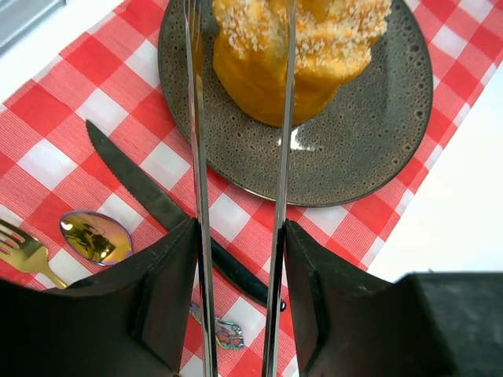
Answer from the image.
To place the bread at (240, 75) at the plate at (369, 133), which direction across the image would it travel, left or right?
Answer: right
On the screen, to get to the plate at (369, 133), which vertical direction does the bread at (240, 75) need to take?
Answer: down
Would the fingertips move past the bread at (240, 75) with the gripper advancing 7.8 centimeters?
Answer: no
